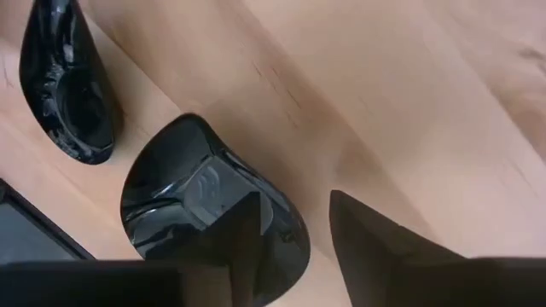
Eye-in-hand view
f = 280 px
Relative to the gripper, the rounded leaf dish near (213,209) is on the left.
